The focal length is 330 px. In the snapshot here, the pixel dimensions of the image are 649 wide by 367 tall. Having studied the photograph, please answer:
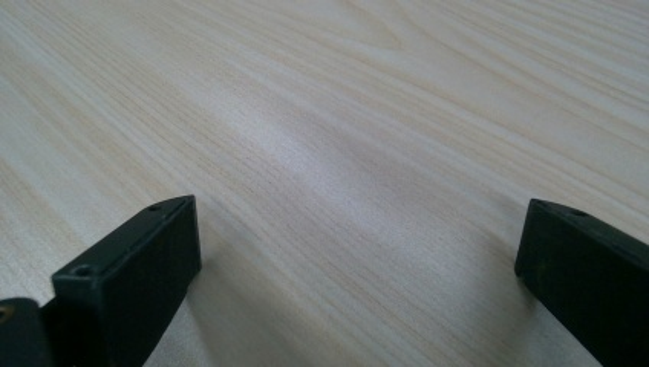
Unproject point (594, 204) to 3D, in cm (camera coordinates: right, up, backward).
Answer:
(8.7, -0.7, -10.6)

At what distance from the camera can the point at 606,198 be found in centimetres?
10.7

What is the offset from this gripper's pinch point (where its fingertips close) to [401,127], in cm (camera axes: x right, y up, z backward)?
(1.9, 2.7, -0.7)

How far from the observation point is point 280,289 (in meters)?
0.094

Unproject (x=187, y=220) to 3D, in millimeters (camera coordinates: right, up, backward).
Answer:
(-30, -8, -74)

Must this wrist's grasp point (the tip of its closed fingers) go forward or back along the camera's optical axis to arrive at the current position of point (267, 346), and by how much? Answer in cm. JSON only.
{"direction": "back", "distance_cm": 2.5}

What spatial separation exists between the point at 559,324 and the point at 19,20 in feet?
0.775

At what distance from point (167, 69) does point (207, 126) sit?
0.035m

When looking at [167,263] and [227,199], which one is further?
[227,199]

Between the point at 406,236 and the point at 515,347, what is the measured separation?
0.040m

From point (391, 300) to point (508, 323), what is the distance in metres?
0.032

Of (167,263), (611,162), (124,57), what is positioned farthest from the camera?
(124,57)

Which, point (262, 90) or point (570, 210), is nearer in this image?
point (570, 210)

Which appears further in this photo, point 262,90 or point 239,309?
point 262,90

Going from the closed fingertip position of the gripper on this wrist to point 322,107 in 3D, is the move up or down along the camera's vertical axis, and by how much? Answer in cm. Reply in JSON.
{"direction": "up", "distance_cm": 3.5}

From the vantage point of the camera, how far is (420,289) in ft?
0.308

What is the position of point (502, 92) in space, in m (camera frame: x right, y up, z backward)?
(0.069, 0.035, -0.127)

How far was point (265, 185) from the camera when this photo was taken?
109 millimetres

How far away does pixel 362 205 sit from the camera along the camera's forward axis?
0.106m

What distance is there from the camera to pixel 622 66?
133 millimetres

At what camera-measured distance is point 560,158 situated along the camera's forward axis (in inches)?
4.47

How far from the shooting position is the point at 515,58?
136 mm

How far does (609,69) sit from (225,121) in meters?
0.153

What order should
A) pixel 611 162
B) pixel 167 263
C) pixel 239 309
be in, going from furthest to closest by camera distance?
1. pixel 611 162
2. pixel 239 309
3. pixel 167 263

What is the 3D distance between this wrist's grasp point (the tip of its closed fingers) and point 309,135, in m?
0.028

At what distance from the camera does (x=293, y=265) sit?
0.097m

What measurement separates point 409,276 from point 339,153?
0.150 feet
